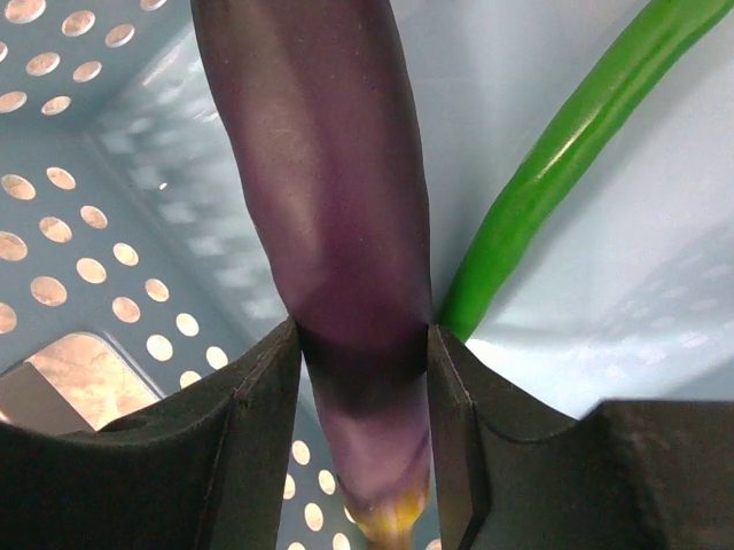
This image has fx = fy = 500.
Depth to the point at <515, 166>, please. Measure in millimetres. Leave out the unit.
152
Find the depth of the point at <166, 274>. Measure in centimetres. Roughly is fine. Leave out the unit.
17
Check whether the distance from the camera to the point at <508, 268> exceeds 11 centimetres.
yes
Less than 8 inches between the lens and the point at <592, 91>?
yes
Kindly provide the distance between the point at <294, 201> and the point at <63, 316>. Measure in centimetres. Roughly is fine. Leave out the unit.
7
